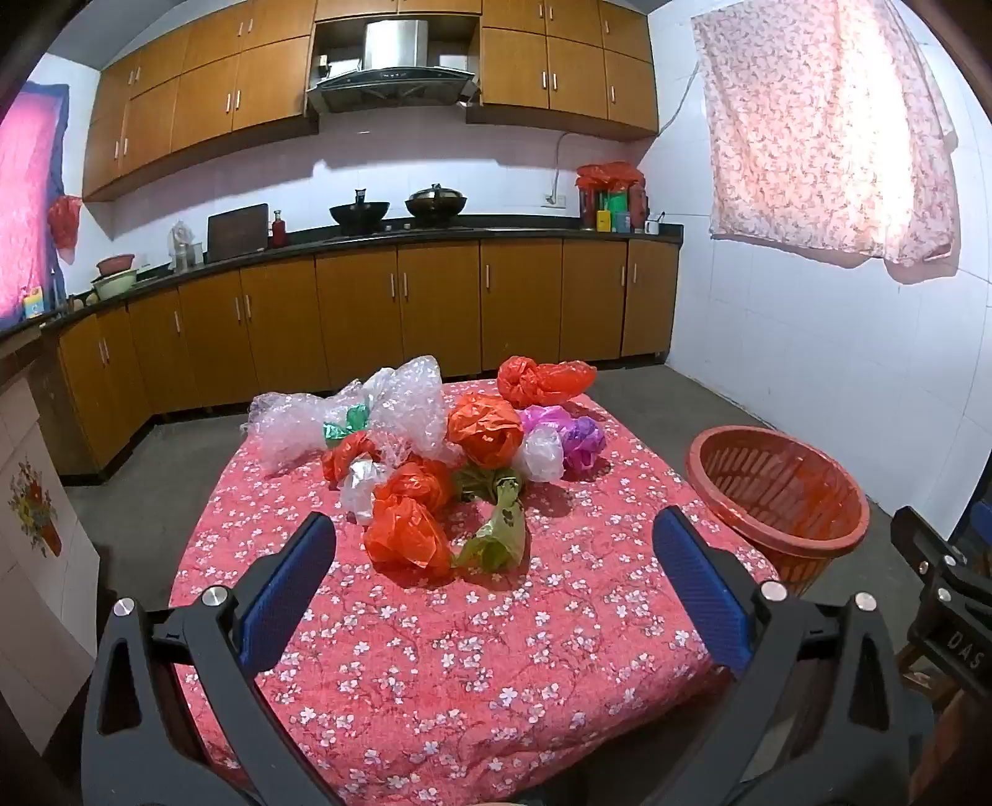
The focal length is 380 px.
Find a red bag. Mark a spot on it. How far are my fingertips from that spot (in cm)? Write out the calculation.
Where the fingertips would meet: pixel (495, 503), depth ≈ 13.1 cm
Red bag: pixel (525, 382), depth ≈ 55.0 cm
Forward = object depth - fingertip depth = 55.0 - 13.1 = 41.9 cm
Right of the fingertips ≈ 4.3 cm
Down from the fingertips ≈ -6.6 cm
Distance = √(forward² + right² + down²) = √(41.9² + 4.3² + (-6.6)²) = 42.6 cm
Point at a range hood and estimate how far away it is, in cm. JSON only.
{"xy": [390, 88], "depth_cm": 140.6}
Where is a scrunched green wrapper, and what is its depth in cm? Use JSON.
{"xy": [497, 544], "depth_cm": 28.0}
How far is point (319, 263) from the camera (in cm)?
150.6
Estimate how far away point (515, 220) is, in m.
2.15
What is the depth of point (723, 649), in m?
0.06
